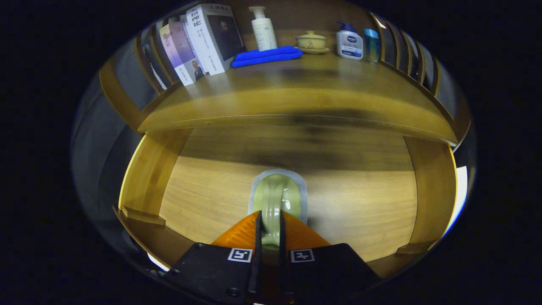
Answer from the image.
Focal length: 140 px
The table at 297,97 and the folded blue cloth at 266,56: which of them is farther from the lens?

The folded blue cloth, it's more distant.

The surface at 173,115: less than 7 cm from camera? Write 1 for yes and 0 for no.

0

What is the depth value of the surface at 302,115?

Roughly 10 cm.

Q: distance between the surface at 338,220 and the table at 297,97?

About 18 cm apart.

